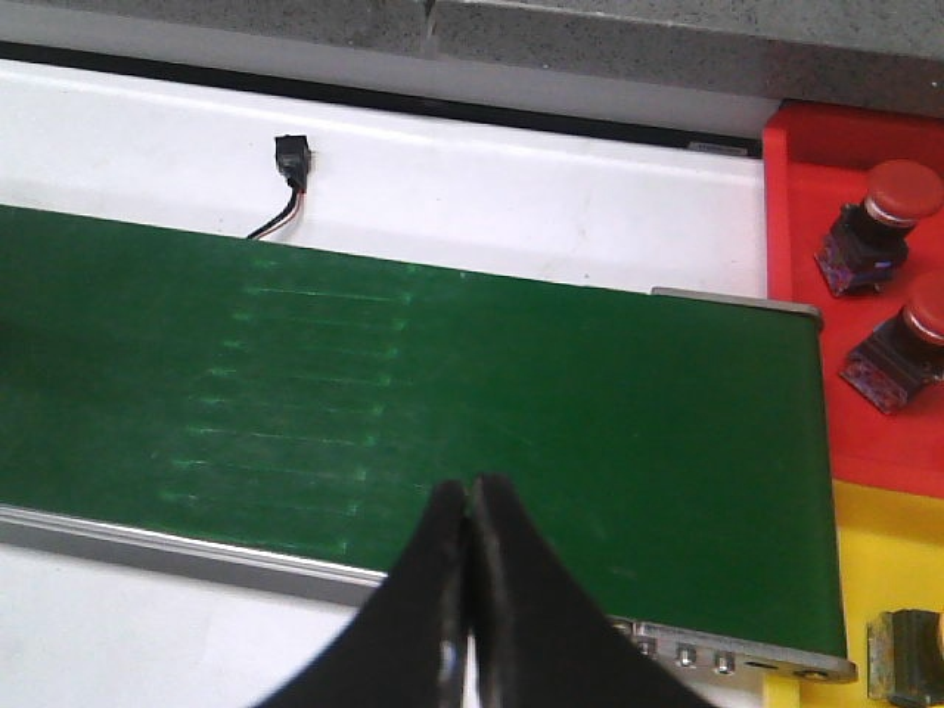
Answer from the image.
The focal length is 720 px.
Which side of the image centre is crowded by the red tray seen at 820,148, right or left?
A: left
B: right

B

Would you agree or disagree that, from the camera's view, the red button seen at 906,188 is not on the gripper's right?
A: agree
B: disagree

B

